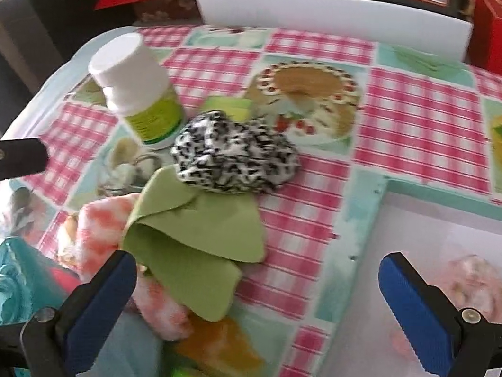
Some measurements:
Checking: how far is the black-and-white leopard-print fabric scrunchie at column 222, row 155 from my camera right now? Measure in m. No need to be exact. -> 0.19 meters
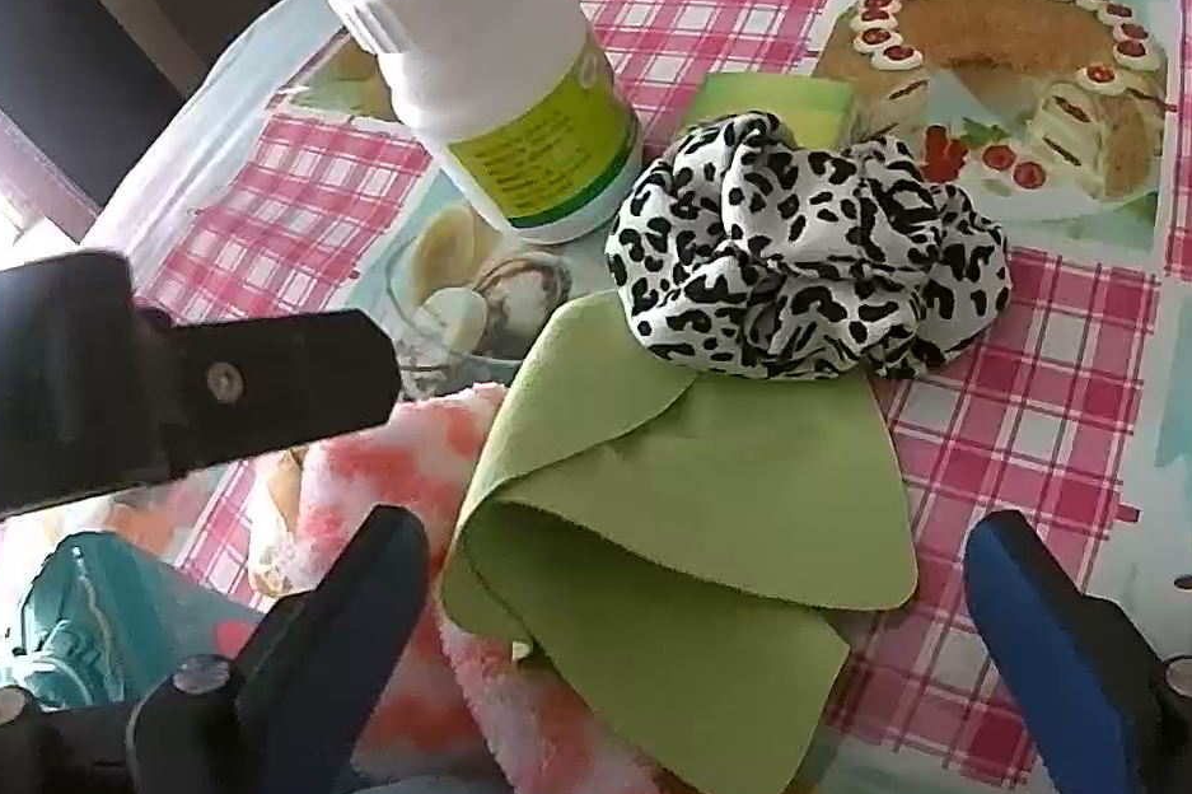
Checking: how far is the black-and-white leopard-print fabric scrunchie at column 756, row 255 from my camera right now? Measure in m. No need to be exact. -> 0.15 meters
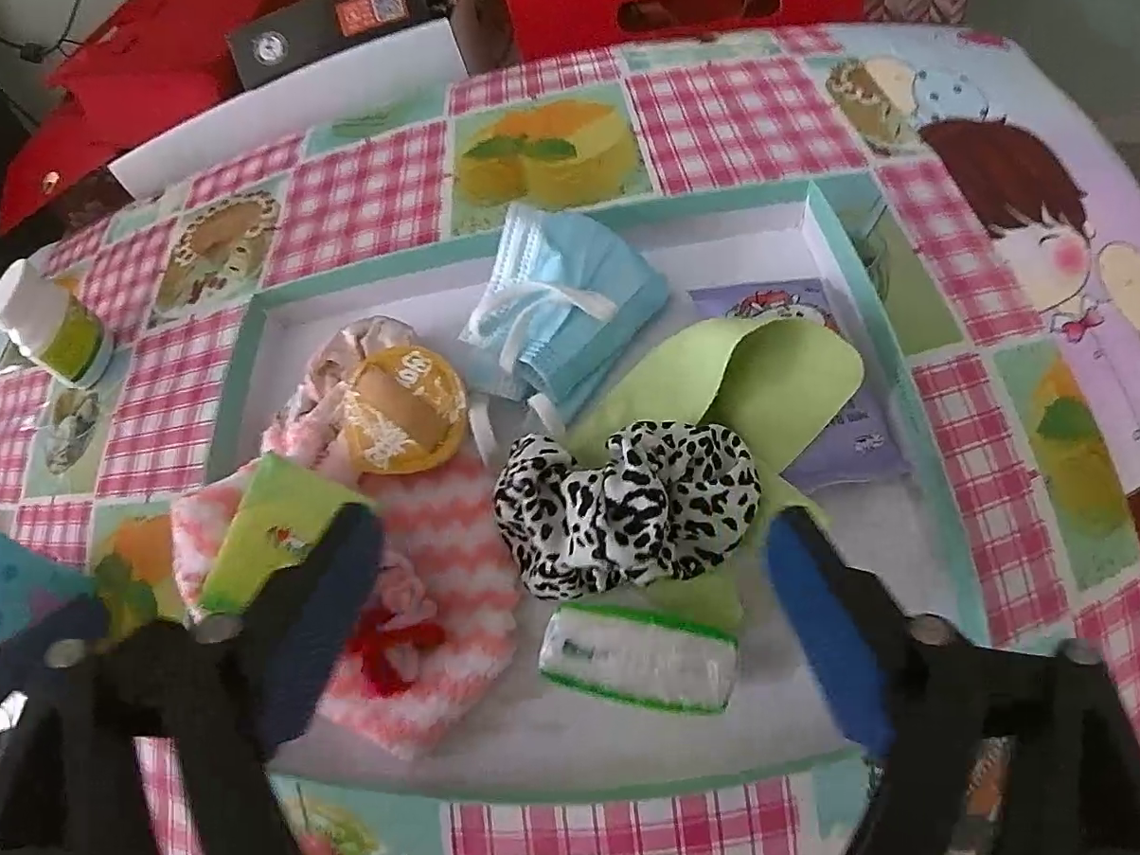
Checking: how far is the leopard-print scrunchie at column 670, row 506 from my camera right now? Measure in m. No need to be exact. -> 0.17 meters
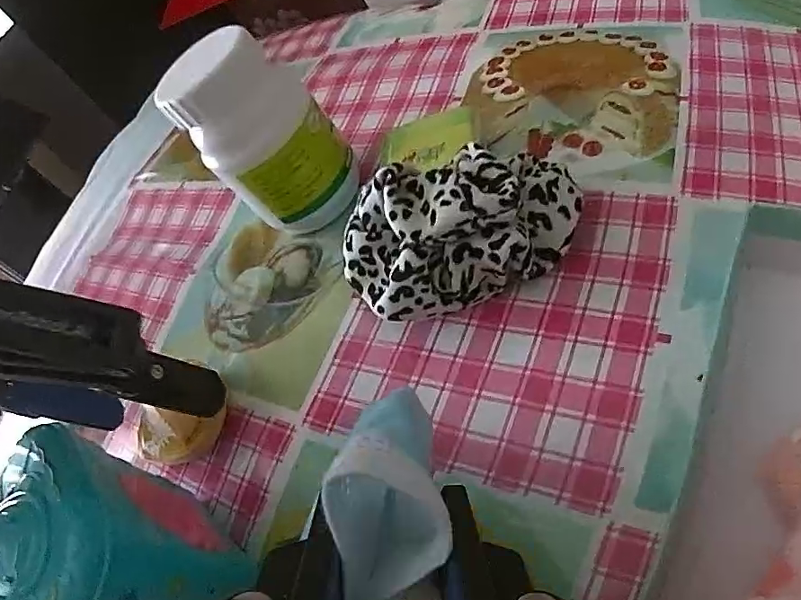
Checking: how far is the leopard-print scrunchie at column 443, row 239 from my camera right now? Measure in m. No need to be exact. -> 0.18 meters
